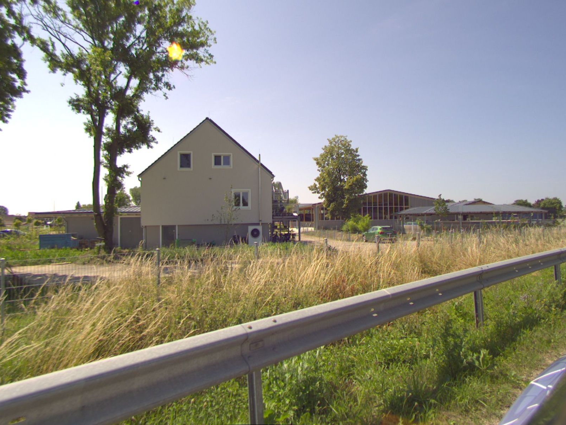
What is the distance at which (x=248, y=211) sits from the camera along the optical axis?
1156 inches

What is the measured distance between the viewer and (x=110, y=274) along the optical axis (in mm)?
15602

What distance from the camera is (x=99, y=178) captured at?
20.9m

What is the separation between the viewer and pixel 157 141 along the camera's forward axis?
72.6 feet

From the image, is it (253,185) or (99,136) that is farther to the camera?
(253,185)

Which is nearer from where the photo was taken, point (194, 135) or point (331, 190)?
point (194, 135)

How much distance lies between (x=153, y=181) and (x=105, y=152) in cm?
616

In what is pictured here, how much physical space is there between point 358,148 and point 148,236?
37208mm

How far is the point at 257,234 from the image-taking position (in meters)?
28.8

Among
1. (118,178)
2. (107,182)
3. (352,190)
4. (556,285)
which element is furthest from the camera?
(352,190)

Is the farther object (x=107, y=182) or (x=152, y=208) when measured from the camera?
(x=152, y=208)

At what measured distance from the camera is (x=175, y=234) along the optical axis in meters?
28.7

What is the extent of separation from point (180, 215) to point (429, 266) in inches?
855

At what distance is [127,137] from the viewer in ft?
69.3

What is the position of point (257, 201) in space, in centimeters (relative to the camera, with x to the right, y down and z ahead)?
(-217, -89, 2951)

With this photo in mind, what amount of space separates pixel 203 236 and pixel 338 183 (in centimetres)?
3250

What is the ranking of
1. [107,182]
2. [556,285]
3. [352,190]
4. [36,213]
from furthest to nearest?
[352,190] > [36,213] > [107,182] > [556,285]

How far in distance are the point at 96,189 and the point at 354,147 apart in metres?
42.1

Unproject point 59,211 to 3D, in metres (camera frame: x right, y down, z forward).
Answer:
(-18.25, -0.10, 27.62)

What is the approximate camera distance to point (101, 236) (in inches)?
826

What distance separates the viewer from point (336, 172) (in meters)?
55.0

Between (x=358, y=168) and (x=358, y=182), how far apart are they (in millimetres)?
3639

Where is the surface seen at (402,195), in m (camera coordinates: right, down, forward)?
(25.93, -3.53, 78.67)
